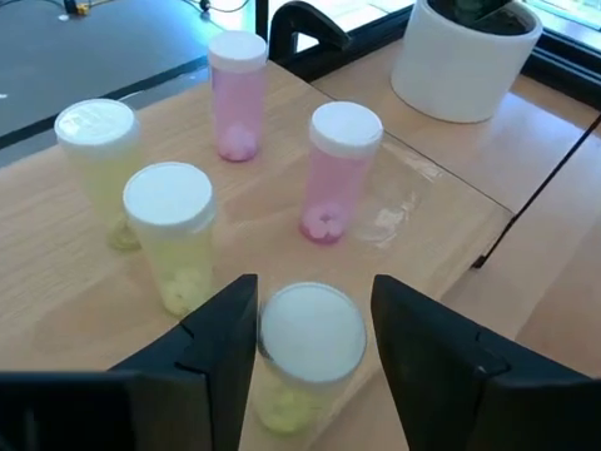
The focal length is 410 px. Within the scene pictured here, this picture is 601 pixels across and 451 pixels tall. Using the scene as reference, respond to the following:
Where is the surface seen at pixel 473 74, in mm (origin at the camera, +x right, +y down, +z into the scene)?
(132, -115, 317)

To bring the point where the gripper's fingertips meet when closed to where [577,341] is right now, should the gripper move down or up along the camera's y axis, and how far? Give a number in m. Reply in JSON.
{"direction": "down", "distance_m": 0.044}

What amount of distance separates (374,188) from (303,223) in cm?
5.3

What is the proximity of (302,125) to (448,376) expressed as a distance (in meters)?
0.20

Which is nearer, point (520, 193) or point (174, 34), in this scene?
point (520, 193)

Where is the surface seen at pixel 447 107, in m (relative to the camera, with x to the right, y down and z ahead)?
(0.120, -0.097, 0.340)

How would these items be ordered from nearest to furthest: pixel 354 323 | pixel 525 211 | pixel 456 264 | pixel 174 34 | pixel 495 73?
pixel 354 323 → pixel 456 264 → pixel 525 211 → pixel 495 73 → pixel 174 34

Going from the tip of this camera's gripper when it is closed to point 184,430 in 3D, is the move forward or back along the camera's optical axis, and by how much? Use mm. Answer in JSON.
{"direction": "back", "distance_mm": 58}

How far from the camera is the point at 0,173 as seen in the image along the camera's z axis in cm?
19.6

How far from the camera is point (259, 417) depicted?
0.459 ft

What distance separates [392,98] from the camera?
1.188 feet

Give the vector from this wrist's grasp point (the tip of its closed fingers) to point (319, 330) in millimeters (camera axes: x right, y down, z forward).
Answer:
(0, 3, -19)

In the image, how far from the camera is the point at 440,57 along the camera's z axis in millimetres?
319

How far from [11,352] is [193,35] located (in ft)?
8.01

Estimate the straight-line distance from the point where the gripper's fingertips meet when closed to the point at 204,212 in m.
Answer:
0.04

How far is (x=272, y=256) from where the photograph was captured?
0.607ft

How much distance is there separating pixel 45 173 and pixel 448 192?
21.3cm

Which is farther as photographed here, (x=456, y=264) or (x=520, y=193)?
(x=520, y=193)

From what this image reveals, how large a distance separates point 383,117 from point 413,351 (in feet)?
0.95

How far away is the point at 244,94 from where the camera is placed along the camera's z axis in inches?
7.52

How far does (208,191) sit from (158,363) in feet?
0.22

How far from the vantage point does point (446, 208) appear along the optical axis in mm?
218

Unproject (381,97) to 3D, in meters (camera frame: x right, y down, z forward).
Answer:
(0.070, -0.113, 0.361)

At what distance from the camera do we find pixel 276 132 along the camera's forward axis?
24.1 cm

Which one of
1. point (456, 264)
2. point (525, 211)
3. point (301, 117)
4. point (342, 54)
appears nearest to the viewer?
point (456, 264)

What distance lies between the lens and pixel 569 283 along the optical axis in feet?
0.84
